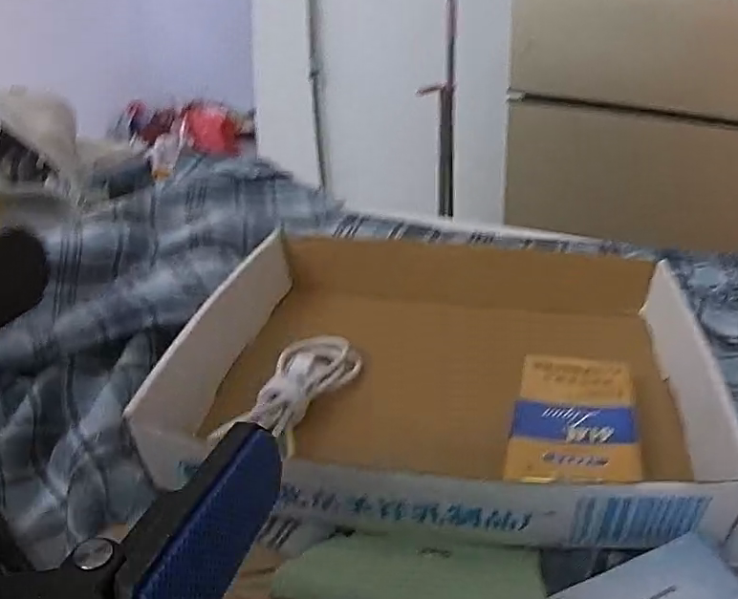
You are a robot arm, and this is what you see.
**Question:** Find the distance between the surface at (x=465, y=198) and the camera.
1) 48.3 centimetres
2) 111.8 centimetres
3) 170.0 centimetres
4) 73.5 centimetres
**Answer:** 3

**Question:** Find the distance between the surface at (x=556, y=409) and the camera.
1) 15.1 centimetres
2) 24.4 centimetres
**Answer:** 2

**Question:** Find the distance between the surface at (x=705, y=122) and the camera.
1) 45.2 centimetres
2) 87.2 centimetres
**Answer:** 2

